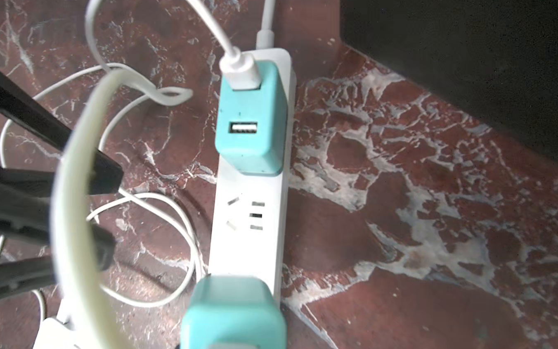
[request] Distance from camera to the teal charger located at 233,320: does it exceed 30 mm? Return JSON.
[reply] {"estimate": true}
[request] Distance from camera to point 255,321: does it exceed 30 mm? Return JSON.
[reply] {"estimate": true}
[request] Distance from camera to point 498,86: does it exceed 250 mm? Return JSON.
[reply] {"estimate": false}
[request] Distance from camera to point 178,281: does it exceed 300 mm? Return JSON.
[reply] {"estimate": false}
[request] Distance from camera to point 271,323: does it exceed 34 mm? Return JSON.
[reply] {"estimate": true}
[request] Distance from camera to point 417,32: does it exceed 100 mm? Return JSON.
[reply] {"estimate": true}
